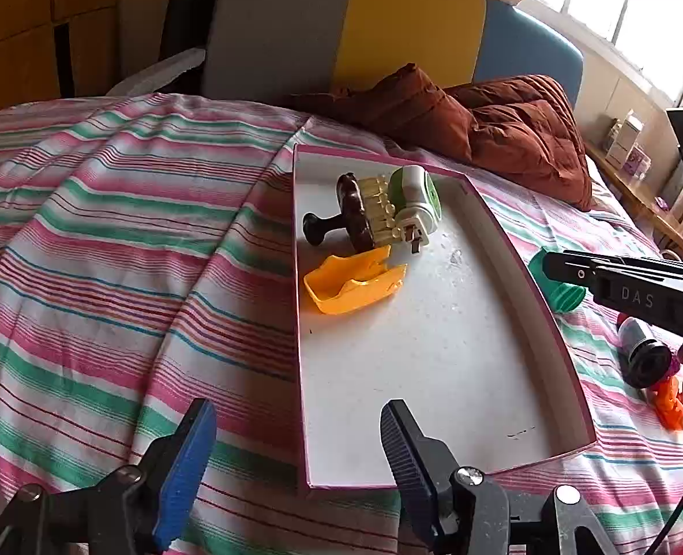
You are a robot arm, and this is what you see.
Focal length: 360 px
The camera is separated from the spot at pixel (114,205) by 0.26 meters.
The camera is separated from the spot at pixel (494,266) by 0.30 meters.
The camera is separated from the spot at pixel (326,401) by 0.18 meters.
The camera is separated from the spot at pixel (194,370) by 0.18 meters.
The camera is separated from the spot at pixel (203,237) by 0.25 meters.
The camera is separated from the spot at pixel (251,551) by 0.12 meters.
